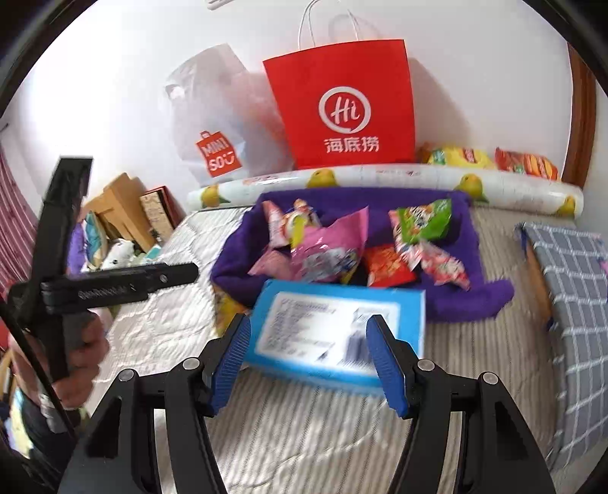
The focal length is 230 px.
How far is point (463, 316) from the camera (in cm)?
19.8
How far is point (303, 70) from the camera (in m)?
0.28
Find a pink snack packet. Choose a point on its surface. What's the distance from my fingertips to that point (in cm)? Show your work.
Where the fingertips would meet: at (310, 322), depth ≈ 12.9 cm
Pink snack packet: at (328, 254), depth ≈ 24.8 cm
Forward = object depth - fingertip depth = 24.8 - 12.9 = 11.9 cm
Right of the fingertips ≈ 2.0 cm
Down from the fingertips ≈ -4.0 cm
Straight-line distance = √(forward² + right² + down²) = √(11.9² + 2.0² + (-4.0)²) = 12.7 cm
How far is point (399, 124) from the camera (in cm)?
30.9
